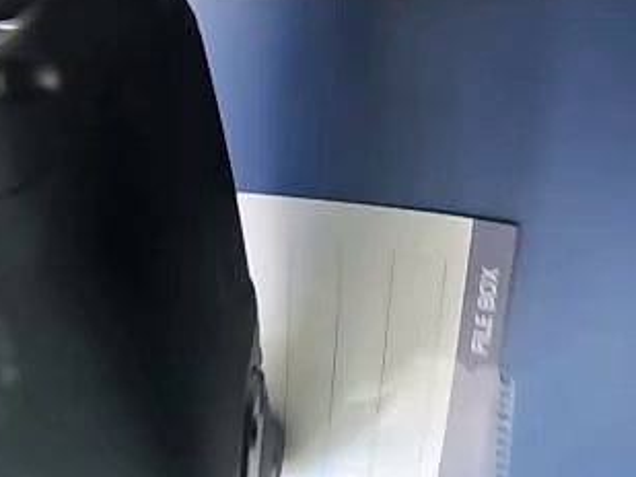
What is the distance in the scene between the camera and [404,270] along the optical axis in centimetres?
13.1

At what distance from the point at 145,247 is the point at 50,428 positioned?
0.019 m

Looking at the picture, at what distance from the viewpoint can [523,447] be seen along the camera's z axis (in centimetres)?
13.0

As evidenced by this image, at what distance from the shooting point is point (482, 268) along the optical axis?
0.126 meters

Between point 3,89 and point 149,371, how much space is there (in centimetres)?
3.0

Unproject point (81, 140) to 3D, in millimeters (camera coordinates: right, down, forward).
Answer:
(-19, -8, 50)

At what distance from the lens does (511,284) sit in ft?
0.411

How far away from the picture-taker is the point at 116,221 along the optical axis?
5.5 cm

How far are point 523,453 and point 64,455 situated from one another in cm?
9.6

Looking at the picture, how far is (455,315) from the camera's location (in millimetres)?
130

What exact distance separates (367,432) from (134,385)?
0.087 metres

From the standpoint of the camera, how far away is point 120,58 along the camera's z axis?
0.172 ft

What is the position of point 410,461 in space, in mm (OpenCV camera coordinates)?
(20, 47, 139)

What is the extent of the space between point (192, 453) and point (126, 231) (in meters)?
0.029

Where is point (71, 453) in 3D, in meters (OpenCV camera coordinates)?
(-0.023, 0.020, 0.065)

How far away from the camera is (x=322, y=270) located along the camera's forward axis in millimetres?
137

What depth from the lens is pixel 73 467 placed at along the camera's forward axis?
0.066 m
